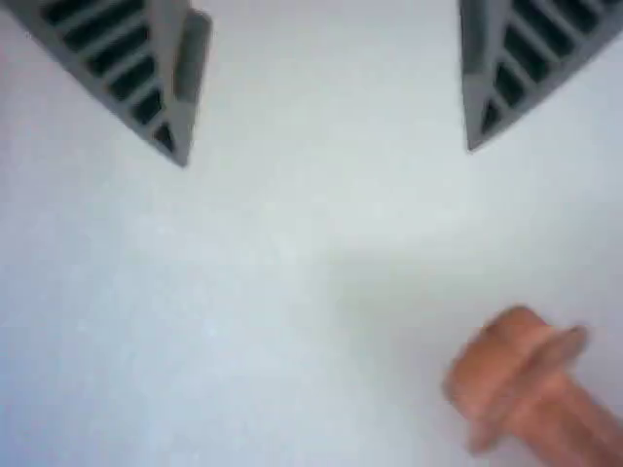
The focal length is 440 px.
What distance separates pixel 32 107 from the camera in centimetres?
12.7

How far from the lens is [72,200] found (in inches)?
5.74

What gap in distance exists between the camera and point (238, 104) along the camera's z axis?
0.131m

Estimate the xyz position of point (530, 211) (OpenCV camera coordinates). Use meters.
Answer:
(0.081, -0.006, 0.158)

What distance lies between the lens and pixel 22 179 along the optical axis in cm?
14.0

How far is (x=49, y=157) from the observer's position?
0.448 ft

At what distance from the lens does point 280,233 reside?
6.20 inches

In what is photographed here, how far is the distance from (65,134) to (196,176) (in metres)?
0.040

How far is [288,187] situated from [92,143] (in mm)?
62

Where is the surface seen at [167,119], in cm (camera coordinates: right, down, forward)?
(-2.6, -2.1, 8.6)

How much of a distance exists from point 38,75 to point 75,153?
24mm

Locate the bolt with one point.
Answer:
[515, 390]

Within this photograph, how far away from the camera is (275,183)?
0.481 ft

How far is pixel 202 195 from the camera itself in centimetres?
14.7

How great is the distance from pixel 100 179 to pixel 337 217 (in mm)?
79
